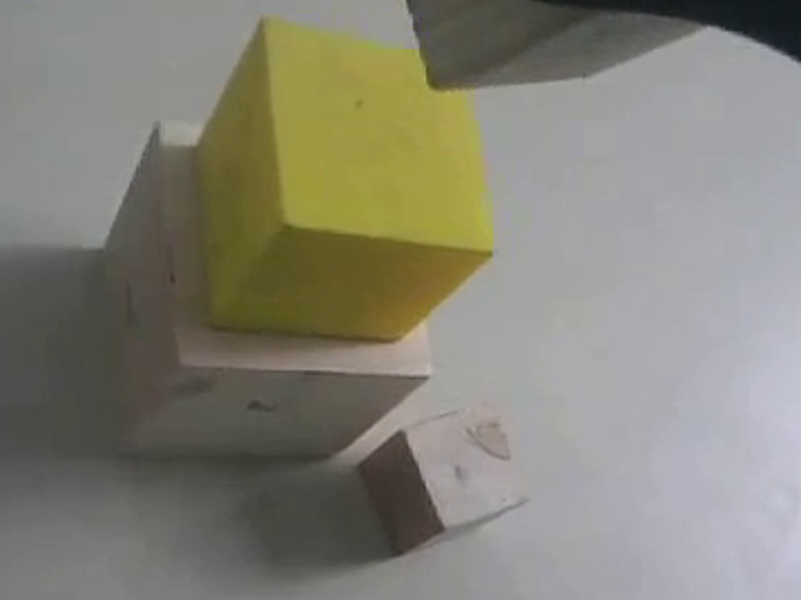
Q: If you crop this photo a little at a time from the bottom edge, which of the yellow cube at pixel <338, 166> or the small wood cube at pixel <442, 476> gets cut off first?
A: the small wood cube
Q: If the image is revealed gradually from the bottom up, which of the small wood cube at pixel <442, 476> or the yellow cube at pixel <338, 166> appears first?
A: the small wood cube
